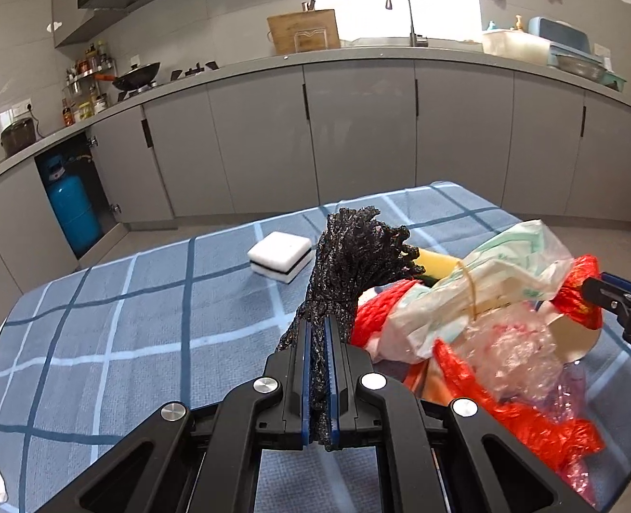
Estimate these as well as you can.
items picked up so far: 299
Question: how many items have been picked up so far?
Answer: 299 items have been picked up so far.

Question: Could you tell me how far apart point (x=394, y=110) and the blue checked tablecloth at (x=124, y=321) really are, in cm?
Answer: About 110.2 cm.

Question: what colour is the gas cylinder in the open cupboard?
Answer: the gas cylinder is blue.

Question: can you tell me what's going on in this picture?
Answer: a black gripper is holding a crinkly black bundle over a cloth-covered table with a pile of plastic bags and wrappers on it, with a curved run of grey kitchen cabinets behind.

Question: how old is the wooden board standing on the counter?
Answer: i can't tell how old the board is just from a photo.

Question: How much further from the lens than the blue checked tablecloth at (x=124, y=321) is point (x=241, y=11), in cm?
Answer: About 94.2 cm.

